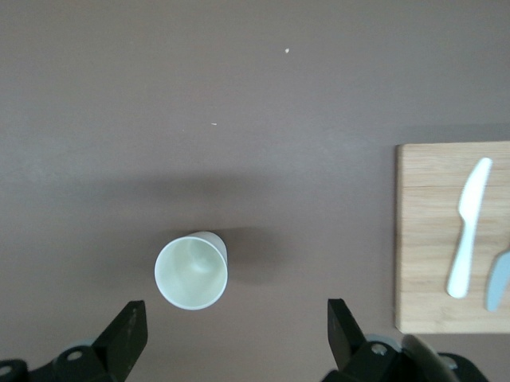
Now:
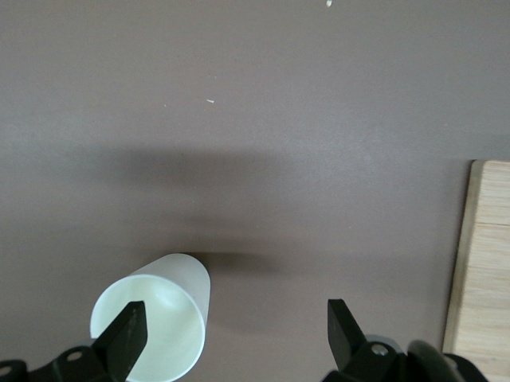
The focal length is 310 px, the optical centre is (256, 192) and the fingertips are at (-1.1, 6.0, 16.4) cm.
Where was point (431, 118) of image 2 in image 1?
[365, 120]
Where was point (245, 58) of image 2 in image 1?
[233, 92]
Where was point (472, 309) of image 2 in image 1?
[410, 248]
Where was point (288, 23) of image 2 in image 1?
[260, 66]
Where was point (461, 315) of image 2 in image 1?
[402, 253]
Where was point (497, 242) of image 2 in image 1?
[419, 199]
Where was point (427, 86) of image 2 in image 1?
[360, 98]
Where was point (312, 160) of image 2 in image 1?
[288, 157]
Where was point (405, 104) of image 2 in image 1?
[347, 112]
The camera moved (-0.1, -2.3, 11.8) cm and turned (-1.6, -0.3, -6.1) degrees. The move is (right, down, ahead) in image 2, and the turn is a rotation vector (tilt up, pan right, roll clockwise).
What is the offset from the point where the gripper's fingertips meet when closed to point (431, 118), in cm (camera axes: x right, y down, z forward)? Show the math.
In image 1: (365, 120)
Lens distortion: small
Without the rotation = (365, 120) rotated by (1.6, 0.3, 6.1) degrees = (375, 123)
Disparity in x = 375 - 431 = -56 px
Pixels from centre = 375 - 256 = 119 px
Depth = (focal length · move right - pixels from centre · move ahead) / disparity = (310 · (-0.1) - 119 · 11.8) / (-56) = (-31 - 1404.2) / (-56) = -1435.2 / (-56) = 25.6 cm
Right of the camera ≈ 14.7 cm
Down from the camera ≈ -6.1 cm
From the fingertips = (right, down, depth) - fingertips = (14.7, -6.1, 25.6) - (-1.1, 6.0, 16.4) = (15.8, -12.1, 9.2) cm
Between the fingers? no
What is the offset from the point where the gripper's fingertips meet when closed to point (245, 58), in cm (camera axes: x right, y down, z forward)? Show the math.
In image 1: (233, 92)
Lens distortion: small
Without the rotation = (233, 92) rotated by (1.6, 0.3, 6.1) degrees = (246, 81)
Disparity in y = 81 - 58 = 23 px
Pixels from centre = 81 - 192 = -111 px
Depth = (focal length · move down - pixels from centre · move ahead) / disparity = (310 · (-2.3) - (-111) · 11.8) / 23 = (-713 - (-1309.8)) / 23 = 596.8 / 23 = 25.9 cm
Right of the camera = (x - centre x) · depth / focal length = (245 - 256) · 25.9 / 310 = -0.9 cm
Down from the camera = (y - centre y) · depth / focal length = (58 - 192) · 25.9 / 310 = -11.2 cm
From the fingertips = (right, down, depth) - fingertips = (-0.9, -11.2, 25.9) - (-1.1, 6.0, 16.4) = (0.2, -17.2, 9.5) cm
Between the fingers? no
